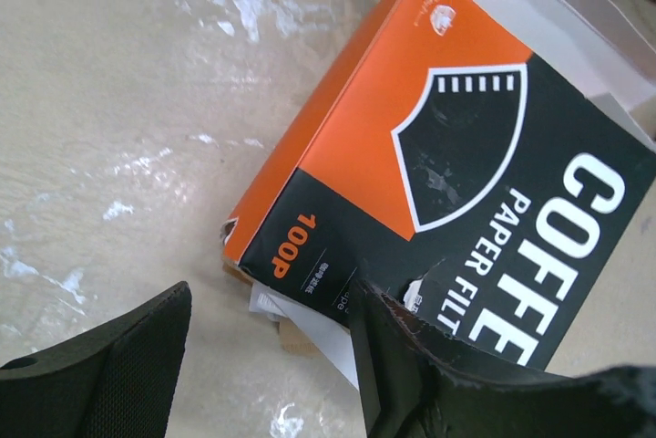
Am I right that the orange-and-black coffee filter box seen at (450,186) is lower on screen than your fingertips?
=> Nope.
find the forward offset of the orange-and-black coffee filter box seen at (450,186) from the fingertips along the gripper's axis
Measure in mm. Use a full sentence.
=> Along the tool axis, the orange-and-black coffee filter box sits beyond the tool tip by 26 millimeters.
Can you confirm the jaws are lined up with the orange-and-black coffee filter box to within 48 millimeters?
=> Nope
